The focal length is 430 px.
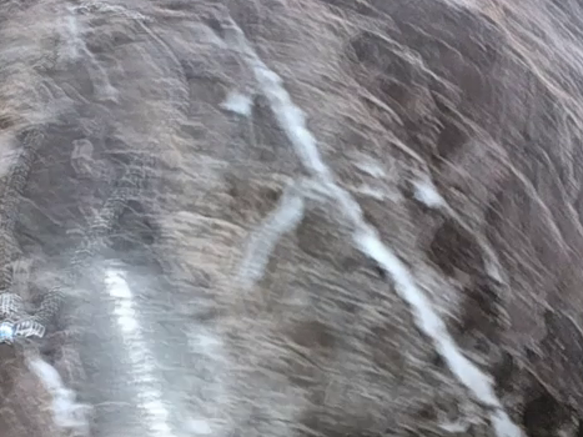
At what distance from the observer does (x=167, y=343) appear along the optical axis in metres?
0.122

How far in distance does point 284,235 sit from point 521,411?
0.301 feet

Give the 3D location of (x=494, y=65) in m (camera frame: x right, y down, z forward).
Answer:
(0.079, -0.061, 0.148)

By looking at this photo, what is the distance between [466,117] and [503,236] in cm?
4.4

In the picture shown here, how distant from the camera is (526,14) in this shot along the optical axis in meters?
0.157

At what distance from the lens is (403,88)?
14.6cm

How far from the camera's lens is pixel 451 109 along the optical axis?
0.142m

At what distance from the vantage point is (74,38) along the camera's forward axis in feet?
0.559

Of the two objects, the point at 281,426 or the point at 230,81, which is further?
the point at 230,81

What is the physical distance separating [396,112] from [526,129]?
0.049 meters

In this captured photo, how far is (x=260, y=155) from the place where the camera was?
5.53 inches

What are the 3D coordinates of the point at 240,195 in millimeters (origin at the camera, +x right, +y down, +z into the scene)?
(-16, -7, 136)

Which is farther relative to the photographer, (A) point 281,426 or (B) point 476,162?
(B) point 476,162

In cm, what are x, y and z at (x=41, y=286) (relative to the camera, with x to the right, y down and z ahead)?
(-8.7, 2.3, 13.1)

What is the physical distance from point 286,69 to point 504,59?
0.087 metres

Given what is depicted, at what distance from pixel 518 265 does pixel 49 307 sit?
15.5 cm

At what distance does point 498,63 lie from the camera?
0.148 m

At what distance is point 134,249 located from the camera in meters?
0.133

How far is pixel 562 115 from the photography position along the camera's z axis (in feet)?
0.456

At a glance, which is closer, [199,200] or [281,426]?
[281,426]
